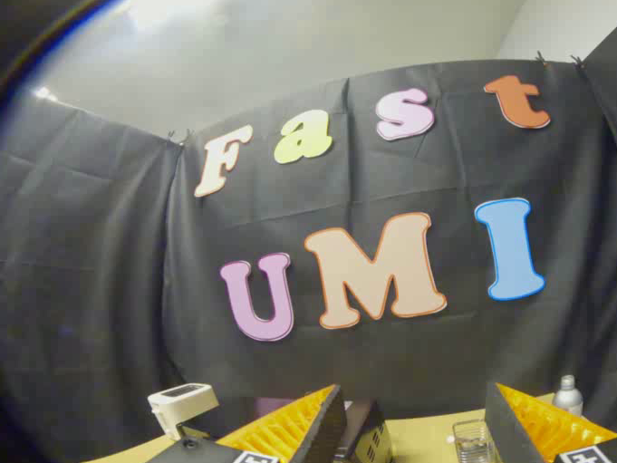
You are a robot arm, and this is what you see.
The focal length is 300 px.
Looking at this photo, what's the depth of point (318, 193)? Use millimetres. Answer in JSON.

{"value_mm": 928}

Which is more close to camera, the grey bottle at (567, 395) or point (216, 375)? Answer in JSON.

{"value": "grey bottle at (567, 395)"}

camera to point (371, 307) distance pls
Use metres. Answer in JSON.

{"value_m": 0.766}

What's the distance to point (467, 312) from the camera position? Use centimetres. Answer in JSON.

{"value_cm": 65.6}

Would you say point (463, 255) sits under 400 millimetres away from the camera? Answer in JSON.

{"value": false}

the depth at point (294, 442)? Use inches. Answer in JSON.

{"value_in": 3.2}

